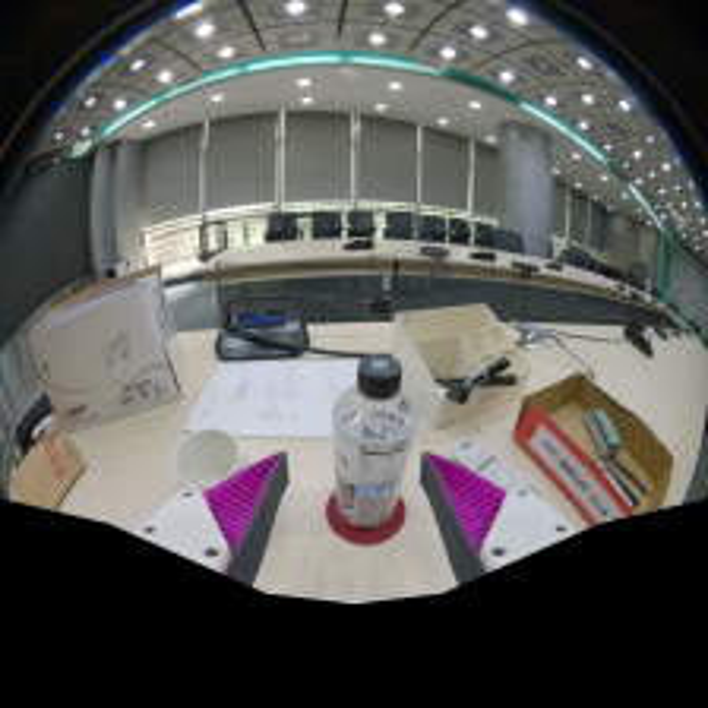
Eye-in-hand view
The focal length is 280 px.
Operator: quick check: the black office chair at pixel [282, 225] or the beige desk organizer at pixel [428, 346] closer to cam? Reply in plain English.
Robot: I'd say the beige desk organizer.
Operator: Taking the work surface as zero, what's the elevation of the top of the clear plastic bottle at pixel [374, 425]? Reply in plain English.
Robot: It reaches 19.4 cm.
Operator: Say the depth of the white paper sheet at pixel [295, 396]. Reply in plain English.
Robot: Roughly 45.1 cm from the viewpoint.
